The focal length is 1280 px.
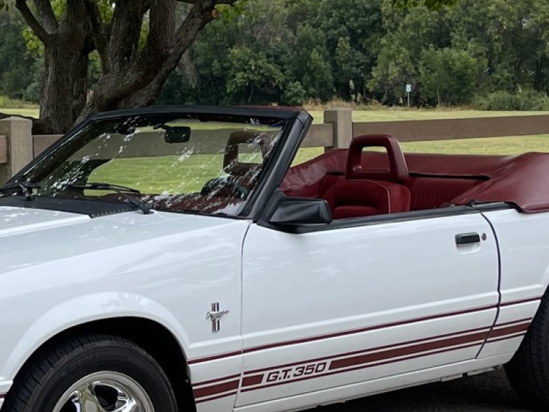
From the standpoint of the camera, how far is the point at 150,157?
5.81 meters

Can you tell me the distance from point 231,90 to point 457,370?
3186 centimetres

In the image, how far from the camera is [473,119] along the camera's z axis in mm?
10511

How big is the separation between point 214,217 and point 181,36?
6.71 meters

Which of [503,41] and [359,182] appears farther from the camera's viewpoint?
[503,41]

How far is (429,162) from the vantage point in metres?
7.42

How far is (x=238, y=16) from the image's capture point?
1693 centimetres

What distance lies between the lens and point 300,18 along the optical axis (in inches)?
2129

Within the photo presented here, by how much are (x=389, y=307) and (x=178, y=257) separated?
1.17 m

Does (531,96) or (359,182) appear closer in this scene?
(359,182)

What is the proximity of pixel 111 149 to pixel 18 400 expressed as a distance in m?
1.88

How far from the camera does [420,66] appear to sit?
67279mm

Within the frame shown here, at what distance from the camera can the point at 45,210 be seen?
5434 mm

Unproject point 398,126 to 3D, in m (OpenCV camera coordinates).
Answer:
(0.92, -0.60, 9.67)

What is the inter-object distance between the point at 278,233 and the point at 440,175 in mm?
2244

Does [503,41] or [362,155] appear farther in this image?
[503,41]

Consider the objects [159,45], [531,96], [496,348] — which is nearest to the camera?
[496,348]

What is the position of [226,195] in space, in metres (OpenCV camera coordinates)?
(-0.20, -0.04, 5.39)

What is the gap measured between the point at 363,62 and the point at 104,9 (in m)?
46.1

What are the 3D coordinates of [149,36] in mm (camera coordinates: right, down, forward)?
(-1123, -1522, 11477)

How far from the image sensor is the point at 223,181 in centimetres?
547

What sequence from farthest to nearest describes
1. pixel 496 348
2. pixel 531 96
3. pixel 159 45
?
pixel 531 96 → pixel 159 45 → pixel 496 348

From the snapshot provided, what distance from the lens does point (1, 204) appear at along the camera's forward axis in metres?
5.76
